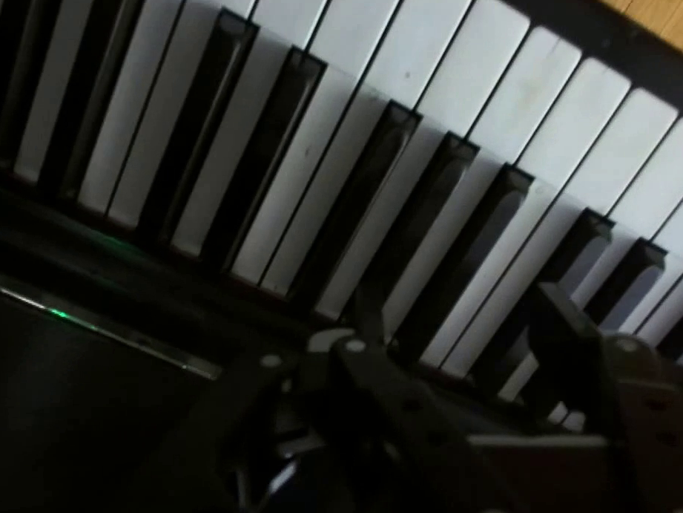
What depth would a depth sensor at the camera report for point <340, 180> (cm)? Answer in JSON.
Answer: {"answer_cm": 22.7}
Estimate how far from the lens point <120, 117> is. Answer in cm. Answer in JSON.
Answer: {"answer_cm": 22.1}
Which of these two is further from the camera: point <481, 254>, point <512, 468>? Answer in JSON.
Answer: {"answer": "point <481, 254>"}
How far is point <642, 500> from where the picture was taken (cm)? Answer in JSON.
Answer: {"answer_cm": 7.2}
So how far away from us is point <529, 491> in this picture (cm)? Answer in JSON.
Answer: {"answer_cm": 8.3}
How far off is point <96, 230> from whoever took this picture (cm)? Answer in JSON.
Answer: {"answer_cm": 22.5}
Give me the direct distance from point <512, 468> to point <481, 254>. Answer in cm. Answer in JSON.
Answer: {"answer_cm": 14.6}
